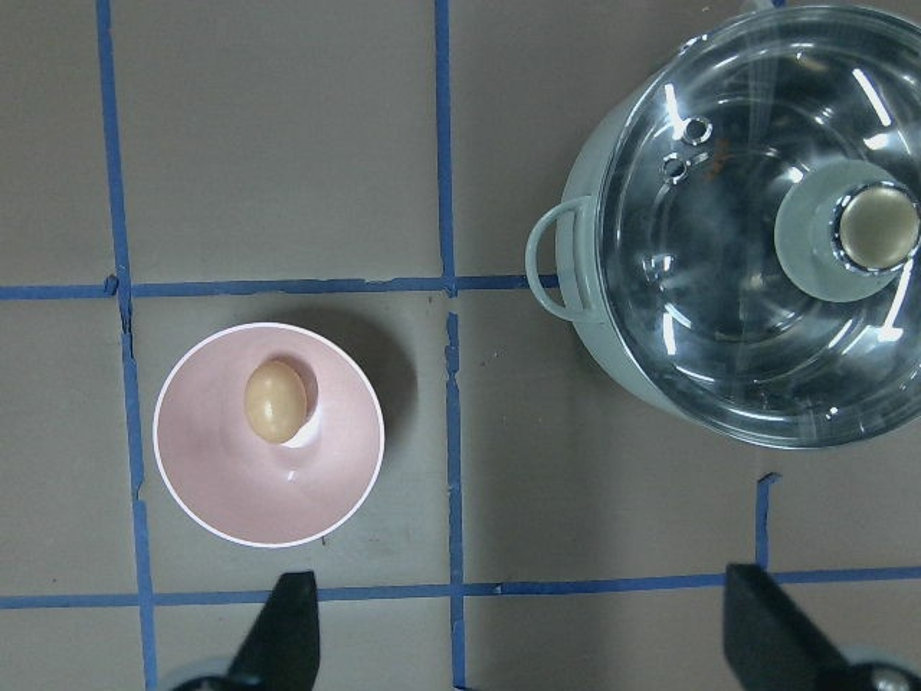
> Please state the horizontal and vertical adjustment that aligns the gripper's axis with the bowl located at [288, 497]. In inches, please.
left 5.5 inches; down 3.3 inches
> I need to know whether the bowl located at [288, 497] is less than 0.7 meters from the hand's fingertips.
yes
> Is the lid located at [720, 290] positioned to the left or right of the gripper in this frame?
right
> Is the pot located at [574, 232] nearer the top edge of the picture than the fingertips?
yes
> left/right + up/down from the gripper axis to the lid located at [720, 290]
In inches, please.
right 6.3 inches; up 2.5 inches
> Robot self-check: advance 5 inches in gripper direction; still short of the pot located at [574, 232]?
yes
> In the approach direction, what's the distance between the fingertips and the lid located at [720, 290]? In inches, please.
12.1 inches
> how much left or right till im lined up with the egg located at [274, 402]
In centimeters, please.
left 14.6 centimeters
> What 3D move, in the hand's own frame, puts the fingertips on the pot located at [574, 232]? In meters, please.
right 0.048 meters; up 0.097 meters; forward 0.229 meters
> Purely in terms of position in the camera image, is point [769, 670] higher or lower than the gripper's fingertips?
lower
